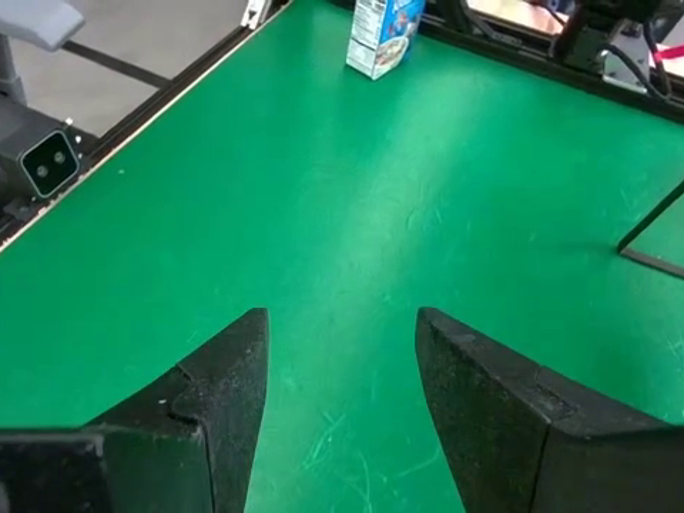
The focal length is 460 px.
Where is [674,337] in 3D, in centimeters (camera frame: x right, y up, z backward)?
(25.5, -6.2, -37.3)

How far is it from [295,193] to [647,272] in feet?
1.009

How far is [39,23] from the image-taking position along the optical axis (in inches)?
20.78

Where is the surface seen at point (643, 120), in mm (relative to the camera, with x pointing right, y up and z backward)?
(341, 154, -545)

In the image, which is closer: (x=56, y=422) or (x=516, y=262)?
(x=56, y=422)

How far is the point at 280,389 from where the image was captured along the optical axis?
30.3cm

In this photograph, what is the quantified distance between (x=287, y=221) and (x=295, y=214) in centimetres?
1.1

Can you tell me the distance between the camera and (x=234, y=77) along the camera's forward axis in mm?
491

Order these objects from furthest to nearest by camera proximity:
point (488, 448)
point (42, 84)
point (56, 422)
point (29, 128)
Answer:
1. point (42, 84)
2. point (29, 128)
3. point (56, 422)
4. point (488, 448)

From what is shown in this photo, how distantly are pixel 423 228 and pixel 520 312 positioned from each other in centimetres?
10.2

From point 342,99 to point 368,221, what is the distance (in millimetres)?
170

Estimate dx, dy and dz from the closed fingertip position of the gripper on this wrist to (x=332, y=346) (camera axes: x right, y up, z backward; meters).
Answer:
(-0.010, -0.046, -0.216)

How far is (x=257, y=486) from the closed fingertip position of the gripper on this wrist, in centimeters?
20.4

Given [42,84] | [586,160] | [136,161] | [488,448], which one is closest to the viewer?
[488,448]

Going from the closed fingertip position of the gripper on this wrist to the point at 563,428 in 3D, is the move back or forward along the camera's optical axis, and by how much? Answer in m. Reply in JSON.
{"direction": "back", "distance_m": 0.050}

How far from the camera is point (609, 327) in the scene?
0.370 m

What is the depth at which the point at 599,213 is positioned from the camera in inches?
17.49

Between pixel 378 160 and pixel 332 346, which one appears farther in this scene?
pixel 378 160

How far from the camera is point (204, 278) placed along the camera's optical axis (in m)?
0.342

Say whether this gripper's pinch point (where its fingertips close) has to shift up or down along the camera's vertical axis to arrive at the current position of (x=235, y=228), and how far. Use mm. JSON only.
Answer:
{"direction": "up", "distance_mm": 41}

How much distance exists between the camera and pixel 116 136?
412 millimetres

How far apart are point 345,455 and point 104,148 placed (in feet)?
1.082

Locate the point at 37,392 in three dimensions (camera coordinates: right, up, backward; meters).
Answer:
(-0.191, -0.086, -0.276)

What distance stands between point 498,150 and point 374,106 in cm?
13.5

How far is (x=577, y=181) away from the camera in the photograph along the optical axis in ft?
1.530

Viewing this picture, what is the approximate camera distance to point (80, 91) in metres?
1.612
